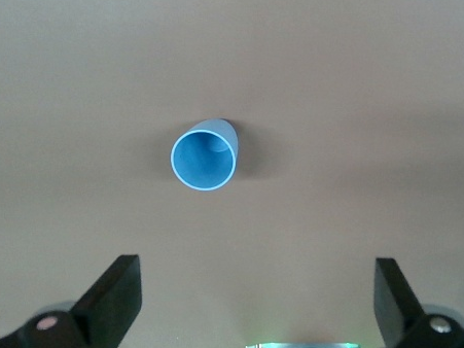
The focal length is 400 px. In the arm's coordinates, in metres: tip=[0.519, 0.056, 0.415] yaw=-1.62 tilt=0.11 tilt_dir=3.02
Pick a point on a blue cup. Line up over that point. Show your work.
Blue cup: pixel (204, 155)
Going straight down, the gripper lands at: (279, 99)
Error right in the picture ≈ -0.105 m
Error up in the picture ≈ -0.074 m
Picture right, in the arm's axes = (cos(yaw), sin(yaw)) = (cos(-1.62), sin(-1.62)) = (-0.049, -0.999)
Picture up, in the arm's axes = (-sin(yaw), cos(yaw)) = (0.999, -0.049)
Move = error right × picture right + error up × picture up = -0.105 × (-0.049, -0.999) + (-0.074) × (0.999, -0.049) = (-0.069, 0.109) m
New position = tip + move = (0.519, 0.056) + (-0.069, 0.109) = (0.450, 0.165) m
Length of the move = √((-0.069)² + 0.109²) = 0.129 m
Already lined up (within 0.02 m)? 0.129 ≥ 0.02, so no
